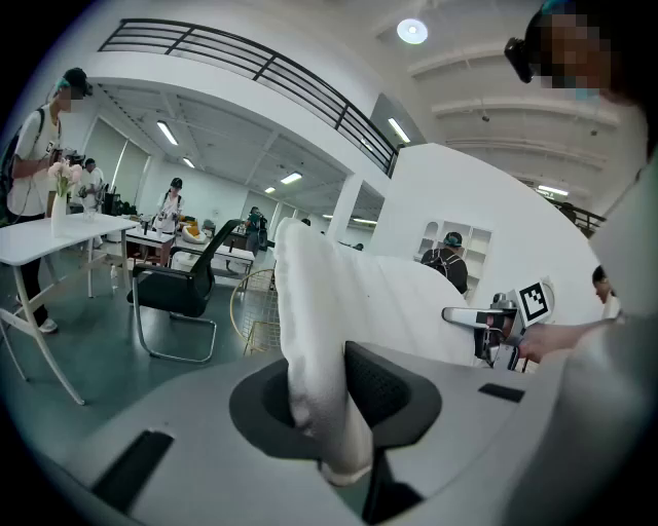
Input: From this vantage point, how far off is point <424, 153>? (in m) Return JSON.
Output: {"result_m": 2.44}
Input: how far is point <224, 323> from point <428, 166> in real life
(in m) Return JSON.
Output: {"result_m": 3.86}
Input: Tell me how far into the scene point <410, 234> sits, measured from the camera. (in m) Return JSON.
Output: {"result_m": 2.43}
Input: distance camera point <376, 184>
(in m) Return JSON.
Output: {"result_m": 2.83}
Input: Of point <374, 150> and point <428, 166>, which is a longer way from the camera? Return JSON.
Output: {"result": "point <374, 150>"}
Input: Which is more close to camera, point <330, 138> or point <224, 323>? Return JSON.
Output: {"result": "point <224, 323>"}
